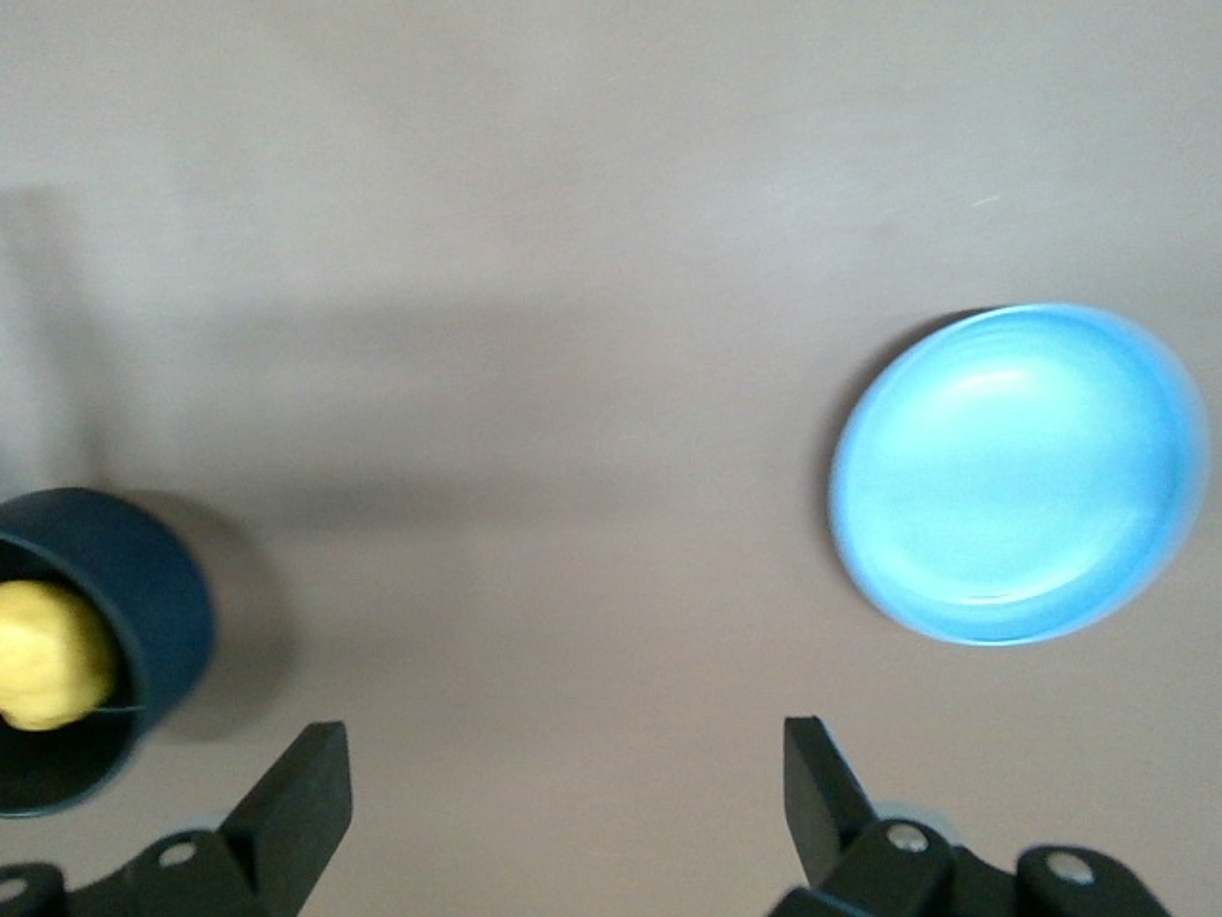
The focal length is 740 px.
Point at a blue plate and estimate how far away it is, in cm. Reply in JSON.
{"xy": [1020, 467], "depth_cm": 42.1}
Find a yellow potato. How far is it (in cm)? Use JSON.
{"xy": [58, 648], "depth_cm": 42.2}
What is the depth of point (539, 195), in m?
0.396
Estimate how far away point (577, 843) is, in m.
0.498
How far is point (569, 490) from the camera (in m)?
0.436
